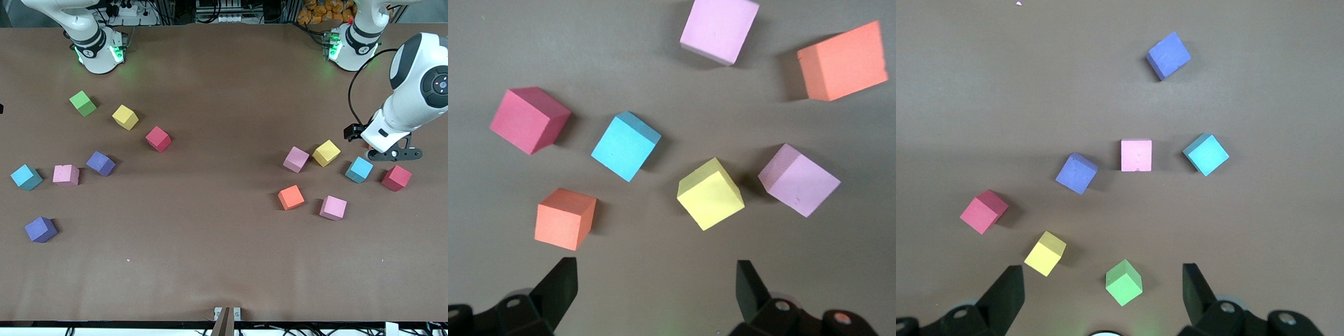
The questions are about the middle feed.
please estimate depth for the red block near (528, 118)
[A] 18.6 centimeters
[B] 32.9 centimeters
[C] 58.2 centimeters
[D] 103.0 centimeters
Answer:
B
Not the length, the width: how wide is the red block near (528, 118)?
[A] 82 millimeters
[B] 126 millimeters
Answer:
A
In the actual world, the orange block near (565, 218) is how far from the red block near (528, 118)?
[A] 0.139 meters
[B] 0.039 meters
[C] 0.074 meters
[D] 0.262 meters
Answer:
A
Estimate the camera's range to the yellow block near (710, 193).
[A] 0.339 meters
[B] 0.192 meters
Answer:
A
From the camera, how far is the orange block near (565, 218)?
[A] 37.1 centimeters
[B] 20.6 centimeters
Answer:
A
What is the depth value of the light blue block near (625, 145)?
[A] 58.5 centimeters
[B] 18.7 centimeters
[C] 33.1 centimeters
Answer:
C
